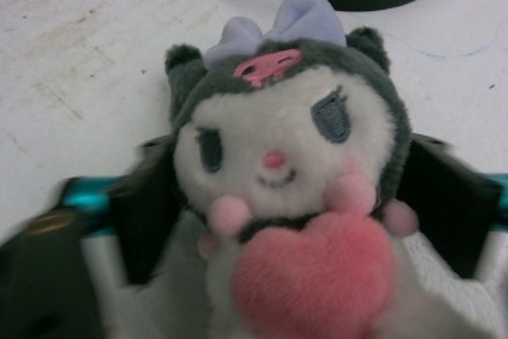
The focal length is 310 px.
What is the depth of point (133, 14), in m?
0.151
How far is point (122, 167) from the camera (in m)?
0.115
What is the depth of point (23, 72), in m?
0.131
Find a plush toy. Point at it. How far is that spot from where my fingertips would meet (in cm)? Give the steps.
Where the fingertips would meet: pixel (289, 187), depth: about 11.2 cm
Plush toy: pixel (291, 127), depth: about 6.6 cm
Ahead = object depth - fingertip depth = 6.6 - 11.2 = -4.6 cm
Right of the fingertips: about -0.3 cm
Down from the fingertips: about -1.5 cm
Total distance = sqrt(ahead^2 + right^2 + down^2) = sqrt((-4.6)^2 + (-0.3)^2 + (-1.5)^2) = 4.8 cm
